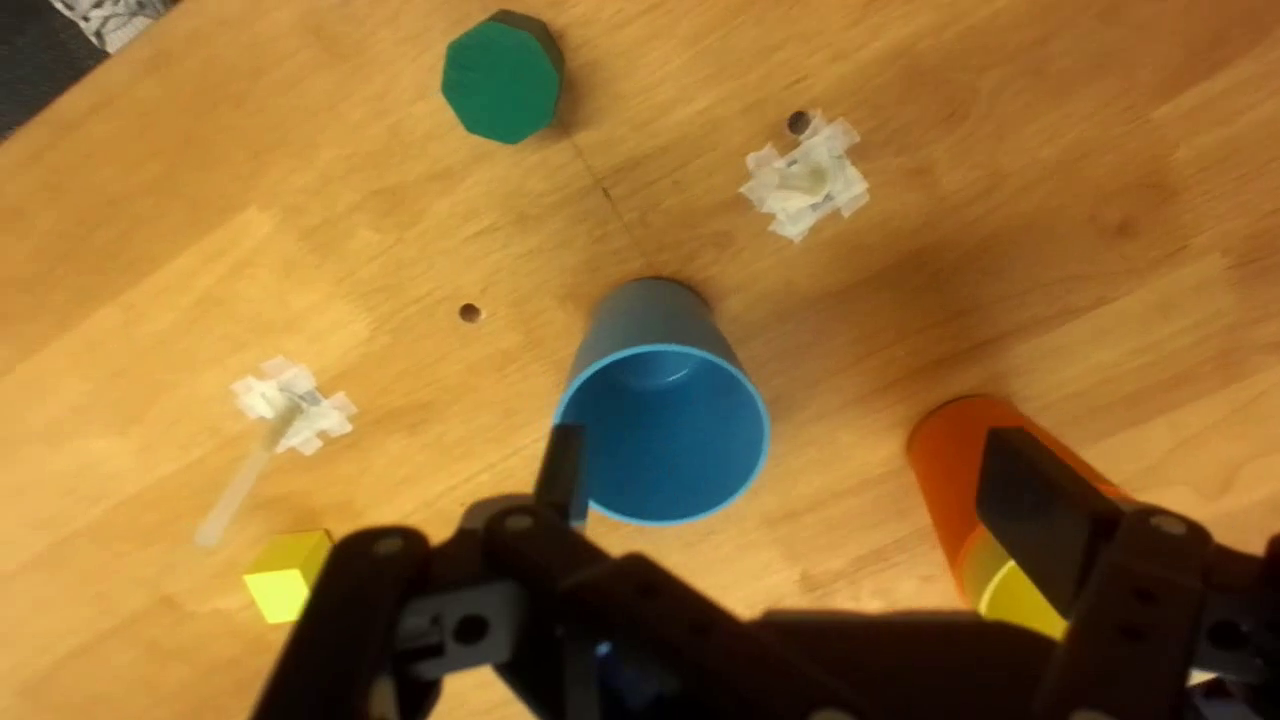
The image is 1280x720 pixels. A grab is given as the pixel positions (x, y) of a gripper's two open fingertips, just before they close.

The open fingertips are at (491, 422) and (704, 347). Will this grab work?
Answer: No

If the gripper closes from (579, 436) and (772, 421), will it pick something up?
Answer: Yes

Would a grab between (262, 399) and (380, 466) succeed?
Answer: No

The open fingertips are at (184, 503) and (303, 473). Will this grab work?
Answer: Yes

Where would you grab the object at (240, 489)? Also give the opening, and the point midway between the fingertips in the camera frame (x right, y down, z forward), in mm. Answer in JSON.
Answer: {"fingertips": [[200, 471], [266, 513]], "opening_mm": 29, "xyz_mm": [-159, 50, 285]}

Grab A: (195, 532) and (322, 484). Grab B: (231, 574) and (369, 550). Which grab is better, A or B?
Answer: B

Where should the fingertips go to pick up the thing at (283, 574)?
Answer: [[239, 539], [331, 574]]

